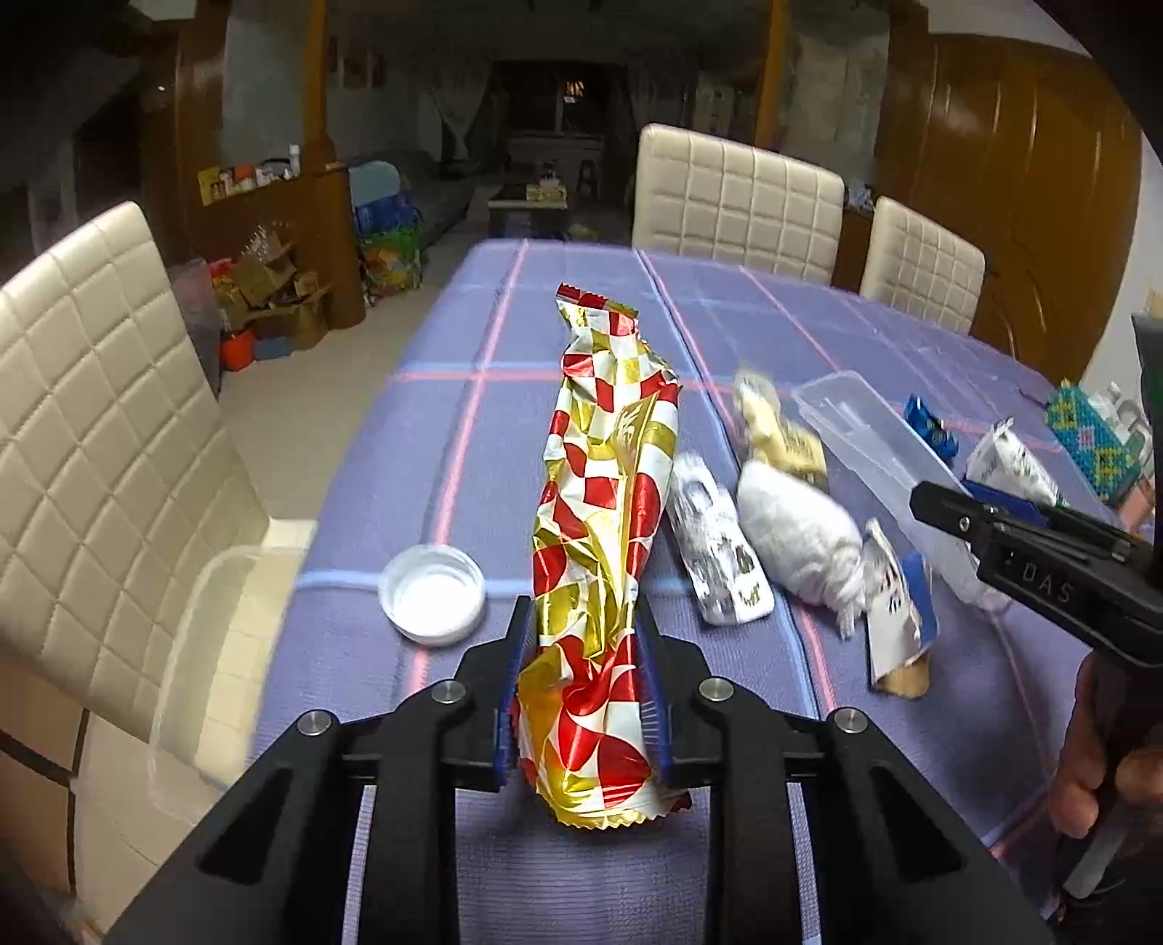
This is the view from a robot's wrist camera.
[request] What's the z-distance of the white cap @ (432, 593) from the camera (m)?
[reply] About 0.164m.
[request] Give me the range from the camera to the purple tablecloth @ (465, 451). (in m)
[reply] About 0.231m.
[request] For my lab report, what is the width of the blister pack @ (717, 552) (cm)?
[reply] About 2.7cm.
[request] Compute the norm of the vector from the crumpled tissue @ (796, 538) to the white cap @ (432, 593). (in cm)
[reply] About 14.8cm.
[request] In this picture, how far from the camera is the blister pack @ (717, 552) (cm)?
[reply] About 17.2cm.
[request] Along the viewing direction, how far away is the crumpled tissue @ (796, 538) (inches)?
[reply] About 6.6in.
